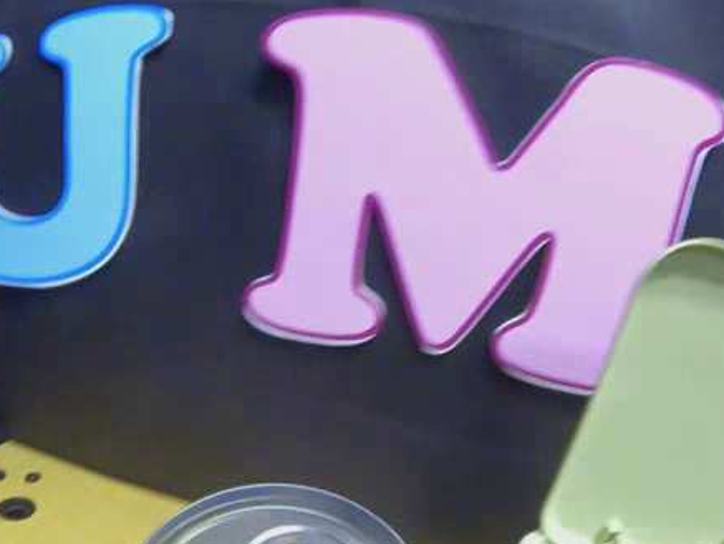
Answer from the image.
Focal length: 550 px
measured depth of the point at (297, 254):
0.423 m
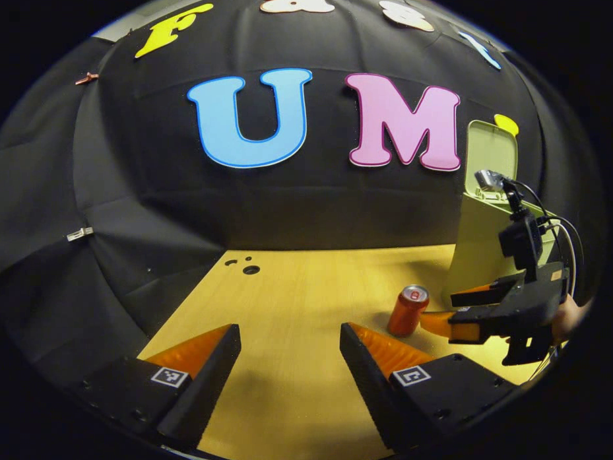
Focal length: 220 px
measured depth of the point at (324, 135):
0.498 m
